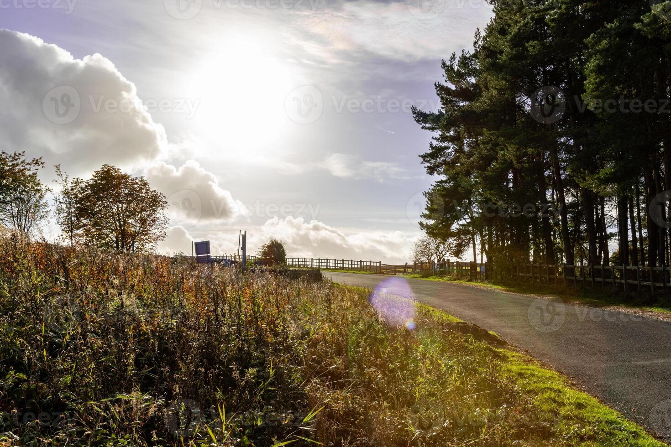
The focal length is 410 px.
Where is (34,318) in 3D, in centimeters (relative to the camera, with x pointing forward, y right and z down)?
(456, -331, 104)

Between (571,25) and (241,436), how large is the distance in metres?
21.8

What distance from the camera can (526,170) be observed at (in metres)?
24.6

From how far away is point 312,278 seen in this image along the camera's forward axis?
1636 cm

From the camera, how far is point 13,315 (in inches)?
190

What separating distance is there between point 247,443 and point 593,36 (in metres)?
18.8

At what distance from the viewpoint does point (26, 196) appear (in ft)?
106

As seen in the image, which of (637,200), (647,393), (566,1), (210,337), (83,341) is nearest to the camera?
(83,341)

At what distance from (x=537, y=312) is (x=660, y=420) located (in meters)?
8.49

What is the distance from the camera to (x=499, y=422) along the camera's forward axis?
16.8 feet

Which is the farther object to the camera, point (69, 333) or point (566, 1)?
point (566, 1)

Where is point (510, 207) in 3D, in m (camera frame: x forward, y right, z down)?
(24.34, 10.26, -0.95)

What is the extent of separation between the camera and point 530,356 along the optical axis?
8164 millimetres

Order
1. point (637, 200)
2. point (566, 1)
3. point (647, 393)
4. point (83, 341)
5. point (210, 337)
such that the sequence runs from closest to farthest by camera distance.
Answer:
1. point (83, 341)
2. point (210, 337)
3. point (647, 393)
4. point (566, 1)
5. point (637, 200)

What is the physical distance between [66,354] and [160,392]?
3.25ft

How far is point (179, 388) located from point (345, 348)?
324 centimetres

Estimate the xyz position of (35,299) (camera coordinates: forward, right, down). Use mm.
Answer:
(4652, -3366, 854)

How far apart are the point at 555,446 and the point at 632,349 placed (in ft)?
17.4

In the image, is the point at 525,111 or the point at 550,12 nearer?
the point at 550,12

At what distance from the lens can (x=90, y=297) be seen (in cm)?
497

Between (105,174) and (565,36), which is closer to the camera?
(565,36)

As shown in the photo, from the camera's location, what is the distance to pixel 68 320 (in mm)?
4883

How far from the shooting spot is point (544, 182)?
81.7 feet
